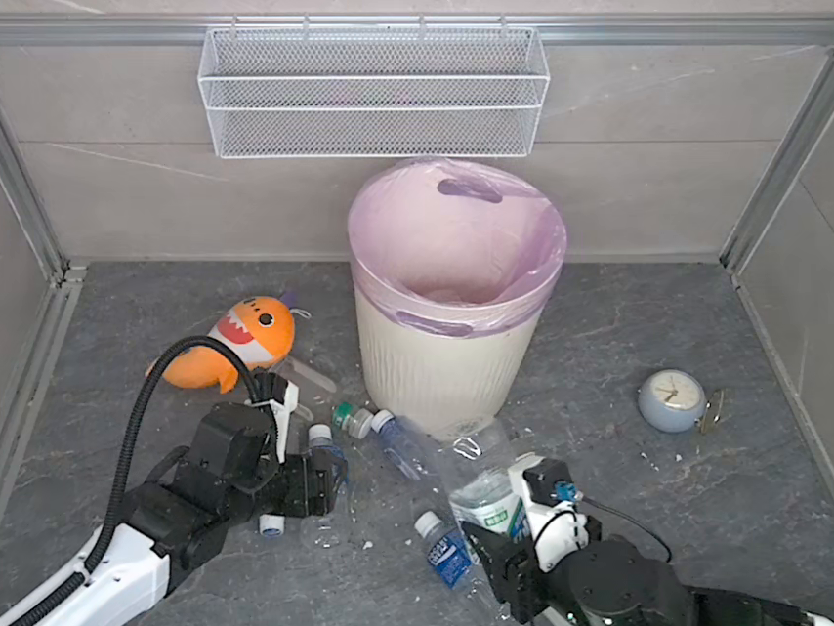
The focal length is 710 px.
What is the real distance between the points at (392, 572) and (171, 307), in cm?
56.5
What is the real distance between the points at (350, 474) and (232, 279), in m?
0.424
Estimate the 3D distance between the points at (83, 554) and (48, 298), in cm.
81.8
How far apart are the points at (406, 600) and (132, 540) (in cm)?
42.2
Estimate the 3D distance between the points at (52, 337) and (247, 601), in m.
0.563
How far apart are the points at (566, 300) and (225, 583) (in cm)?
69.0
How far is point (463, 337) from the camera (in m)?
0.809
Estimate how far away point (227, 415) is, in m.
0.631
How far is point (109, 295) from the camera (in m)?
1.182
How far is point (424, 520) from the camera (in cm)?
88.5
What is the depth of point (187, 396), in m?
1.050
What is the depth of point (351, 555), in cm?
90.3
